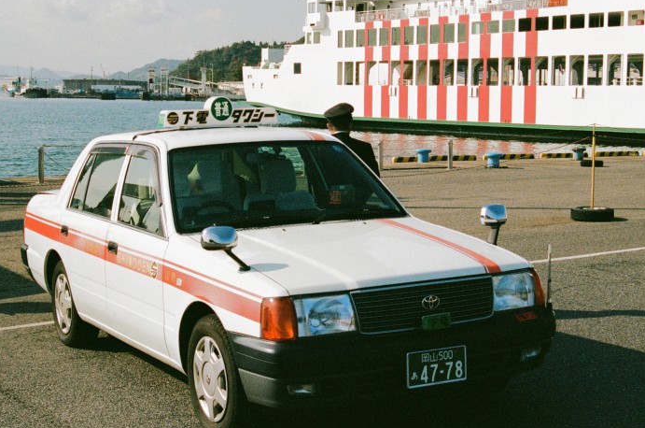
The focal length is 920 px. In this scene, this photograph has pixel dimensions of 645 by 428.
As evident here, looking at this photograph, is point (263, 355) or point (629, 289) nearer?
point (263, 355)

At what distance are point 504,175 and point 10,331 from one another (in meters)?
18.0

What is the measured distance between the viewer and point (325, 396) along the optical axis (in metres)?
4.29

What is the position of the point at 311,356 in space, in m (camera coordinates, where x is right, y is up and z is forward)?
(-0.05, -0.66, 4.24)

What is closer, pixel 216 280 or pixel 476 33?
pixel 216 280

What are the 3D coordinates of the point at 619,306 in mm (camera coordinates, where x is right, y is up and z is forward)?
(2563, -802, 7866)

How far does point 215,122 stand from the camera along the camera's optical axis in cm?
664

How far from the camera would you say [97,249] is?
5.99 m

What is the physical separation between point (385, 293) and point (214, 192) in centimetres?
149

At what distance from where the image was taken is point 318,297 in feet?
14.2

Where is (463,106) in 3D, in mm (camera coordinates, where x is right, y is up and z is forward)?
(8140, 6226, 52571)

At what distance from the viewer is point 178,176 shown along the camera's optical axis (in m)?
5.42

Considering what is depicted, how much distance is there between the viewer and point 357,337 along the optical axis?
4.33 m

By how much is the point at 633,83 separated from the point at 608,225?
3226cm

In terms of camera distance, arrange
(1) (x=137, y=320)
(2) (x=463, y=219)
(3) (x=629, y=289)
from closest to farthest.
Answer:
(1) (x=137, y=320), (3) (x=629, y=289), (2) (x=463, y=219)

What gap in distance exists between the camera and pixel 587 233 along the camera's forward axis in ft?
41.6

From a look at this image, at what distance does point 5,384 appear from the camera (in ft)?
18.9

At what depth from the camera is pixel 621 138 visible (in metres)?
43.9

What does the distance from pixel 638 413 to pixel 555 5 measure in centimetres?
4572

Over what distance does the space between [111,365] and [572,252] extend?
6.51 m

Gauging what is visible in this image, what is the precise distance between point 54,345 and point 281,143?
2.43 metres

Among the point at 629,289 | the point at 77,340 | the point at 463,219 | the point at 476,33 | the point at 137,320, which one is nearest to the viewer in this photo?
the point at 137,320

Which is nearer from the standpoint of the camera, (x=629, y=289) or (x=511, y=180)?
(x=629, y=289)
